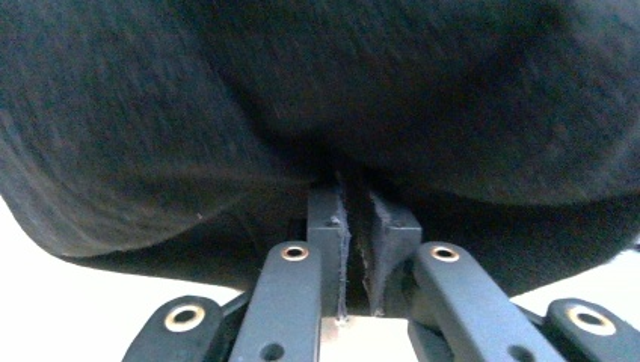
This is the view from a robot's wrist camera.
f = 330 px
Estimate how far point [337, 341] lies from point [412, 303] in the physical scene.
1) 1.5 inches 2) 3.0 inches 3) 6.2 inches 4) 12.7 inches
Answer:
3) 6.2 inches
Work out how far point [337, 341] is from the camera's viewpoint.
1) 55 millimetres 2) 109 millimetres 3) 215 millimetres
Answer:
3) 215 millimetres
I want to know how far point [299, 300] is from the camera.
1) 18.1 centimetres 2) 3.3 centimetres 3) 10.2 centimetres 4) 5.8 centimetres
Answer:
4) 5.8 centimetres
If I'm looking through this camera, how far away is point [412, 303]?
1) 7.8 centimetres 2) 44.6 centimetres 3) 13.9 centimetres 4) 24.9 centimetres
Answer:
1) 7.8 centimetres
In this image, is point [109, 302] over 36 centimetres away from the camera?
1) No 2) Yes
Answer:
1) No
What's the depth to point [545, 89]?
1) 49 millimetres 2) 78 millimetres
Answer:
2) 78 millimetres
